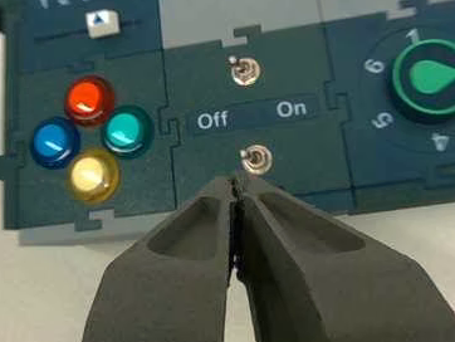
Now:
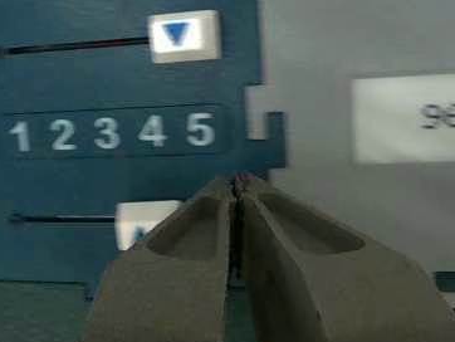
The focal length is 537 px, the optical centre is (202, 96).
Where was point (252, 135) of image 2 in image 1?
out of view
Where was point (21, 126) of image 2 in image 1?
out of view
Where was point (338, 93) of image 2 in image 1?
out of view
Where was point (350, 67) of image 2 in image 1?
out of view
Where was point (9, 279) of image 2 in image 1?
[30, 70]
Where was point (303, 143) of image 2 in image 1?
out of view
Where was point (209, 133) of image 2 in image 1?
out of view
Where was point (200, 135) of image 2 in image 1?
out of view
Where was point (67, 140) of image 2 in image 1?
out of view
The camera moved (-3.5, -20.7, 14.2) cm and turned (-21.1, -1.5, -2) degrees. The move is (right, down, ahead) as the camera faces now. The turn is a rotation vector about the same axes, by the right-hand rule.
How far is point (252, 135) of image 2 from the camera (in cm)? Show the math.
In image 1: out of view, so can't triangulate
Depth ≈ 15.9 cm
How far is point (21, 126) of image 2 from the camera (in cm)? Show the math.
In image 1: out of view, so can't triangulate
Depth ≈ 17.3 cm
